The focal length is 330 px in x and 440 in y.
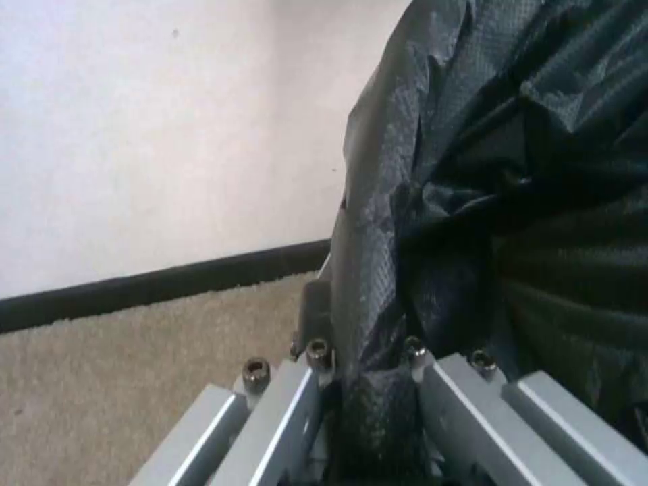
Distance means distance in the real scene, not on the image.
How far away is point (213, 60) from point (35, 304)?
402 millimetres

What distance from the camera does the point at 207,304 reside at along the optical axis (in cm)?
55.9

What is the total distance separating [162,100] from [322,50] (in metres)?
0.19

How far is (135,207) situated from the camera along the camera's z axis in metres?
0.44

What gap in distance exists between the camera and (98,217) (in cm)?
43.2

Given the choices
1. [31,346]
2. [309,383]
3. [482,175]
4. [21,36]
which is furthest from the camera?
[31,346]

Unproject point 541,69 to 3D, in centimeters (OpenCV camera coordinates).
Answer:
(9.0, -5.4, 13.4)

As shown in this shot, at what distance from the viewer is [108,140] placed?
376 millimetres

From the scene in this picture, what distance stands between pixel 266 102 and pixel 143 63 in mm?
137

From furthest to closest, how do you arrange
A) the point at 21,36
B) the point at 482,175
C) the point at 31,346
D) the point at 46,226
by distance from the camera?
the point at 31,346
the point at 46,226
the point at 21,36
the point at 482,175

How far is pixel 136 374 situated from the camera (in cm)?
48.8

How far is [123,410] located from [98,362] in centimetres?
7.8

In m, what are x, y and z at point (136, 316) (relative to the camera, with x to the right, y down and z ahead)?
(-0.307, 0.088, 0.536)

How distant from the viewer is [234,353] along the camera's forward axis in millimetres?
518

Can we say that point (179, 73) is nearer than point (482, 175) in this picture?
No

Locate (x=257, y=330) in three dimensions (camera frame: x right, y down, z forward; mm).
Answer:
(-108, 105, 542)

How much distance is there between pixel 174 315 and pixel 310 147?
12.12 inches

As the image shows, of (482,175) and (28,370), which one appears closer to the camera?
(482,175)

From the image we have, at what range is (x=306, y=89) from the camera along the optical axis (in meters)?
0.41

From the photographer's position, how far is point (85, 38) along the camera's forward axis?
12.24 inches

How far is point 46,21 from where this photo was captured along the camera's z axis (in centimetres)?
29.5

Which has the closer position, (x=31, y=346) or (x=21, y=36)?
(x=21, y=36)

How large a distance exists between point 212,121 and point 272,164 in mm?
93
